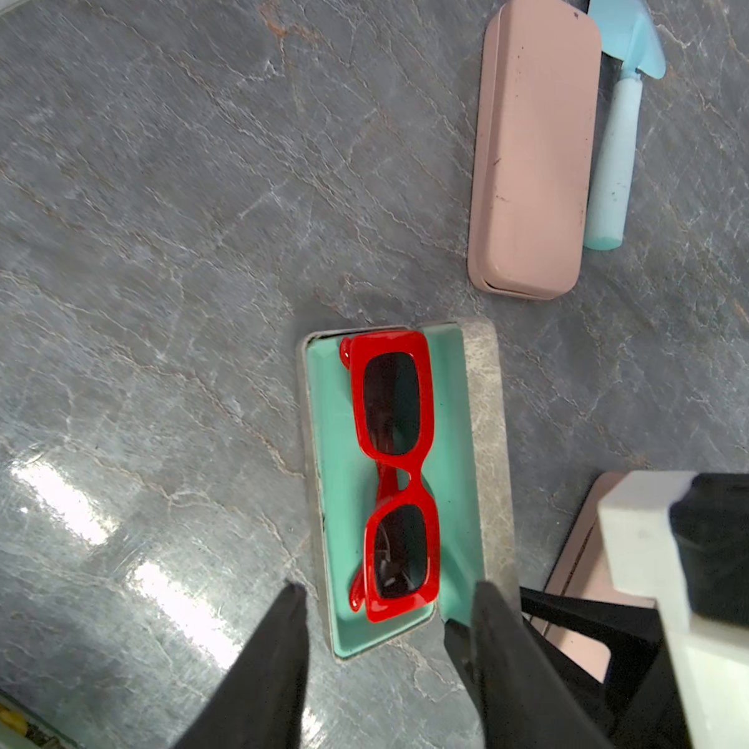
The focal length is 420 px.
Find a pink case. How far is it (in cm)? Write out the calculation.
Location: (538, 89)
Edges: (476, 143), (590, 153)
Size in pixels = sqrt((590 - 476)**2 + (153 - 143)**2) = 114 px
Physical size ~ 7.2 cm
Depth = focal length * physical size / size in pixels = 420 * 7.2 / 114 = 26.5 cm
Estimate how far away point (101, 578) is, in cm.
19.8
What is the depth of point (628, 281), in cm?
31.9
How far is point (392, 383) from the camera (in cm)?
19.7
